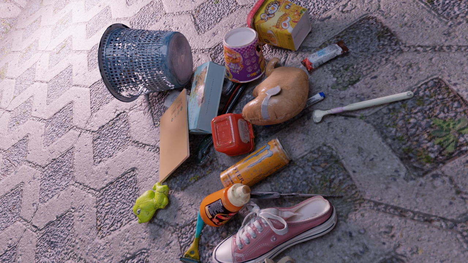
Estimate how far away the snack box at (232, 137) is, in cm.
73.7
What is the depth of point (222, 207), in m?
0.617
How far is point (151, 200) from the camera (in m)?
0.795
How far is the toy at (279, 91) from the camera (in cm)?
74.4
